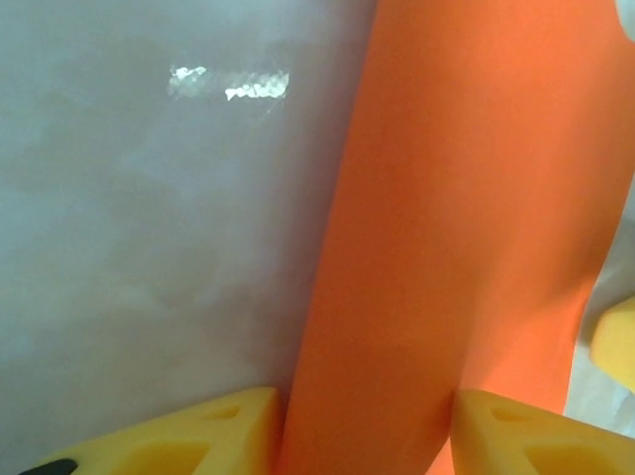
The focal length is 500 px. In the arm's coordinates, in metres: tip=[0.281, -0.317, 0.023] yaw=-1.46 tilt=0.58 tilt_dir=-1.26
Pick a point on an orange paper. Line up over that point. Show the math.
Orange paper: at (506, 99)
Where the gripper would land: (367, 410)
Error right in the image ≈ 0.022 m
Error up in the image ≈ 0.057 m
Image right, in the arm's axes = (cos(yaw), sin(yaw)) = (cos(-1.46), sin(-1.46)) = (0.111, -0.994)
Image up, in the arm's axes = (-sin(yaw), cos(yaw)) = (0.994, 0.111)
Move = error right × image right + error up × image up = 0.022 × (0.111, -0.994) + 0.057 × (0.994, 0.111) = (0.059, -0.016) m
New position = tip + move = (0.281, -0.317) + (0.059, -0.016) = (0.340, -0.333) m
Length of the move = √(0.059² + (-0.016)²) = 0.061 m
Lined up before the move (within 0.02 m)? 0.061 ≥ 0.02, so no
